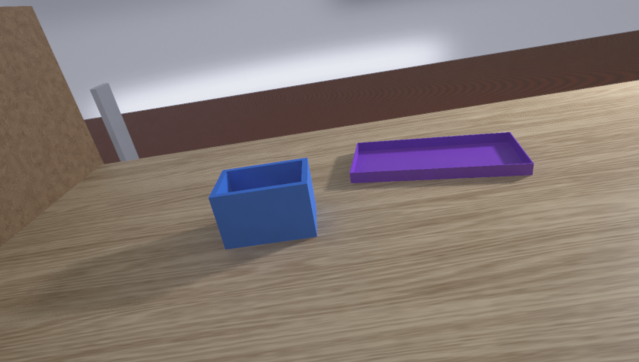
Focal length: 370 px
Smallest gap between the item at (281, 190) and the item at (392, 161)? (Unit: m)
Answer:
0.077
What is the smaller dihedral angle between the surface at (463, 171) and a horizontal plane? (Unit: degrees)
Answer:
90
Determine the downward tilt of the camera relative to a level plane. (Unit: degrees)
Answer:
26
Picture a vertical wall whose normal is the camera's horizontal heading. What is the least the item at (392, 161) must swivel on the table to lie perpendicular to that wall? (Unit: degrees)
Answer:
75
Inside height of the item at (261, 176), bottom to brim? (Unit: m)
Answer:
0.069
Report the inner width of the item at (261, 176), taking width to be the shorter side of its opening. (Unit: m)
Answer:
0.064
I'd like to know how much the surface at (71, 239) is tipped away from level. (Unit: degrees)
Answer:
0
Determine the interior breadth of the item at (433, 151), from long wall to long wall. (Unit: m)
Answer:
0.121
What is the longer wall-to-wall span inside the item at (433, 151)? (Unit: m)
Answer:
0.254
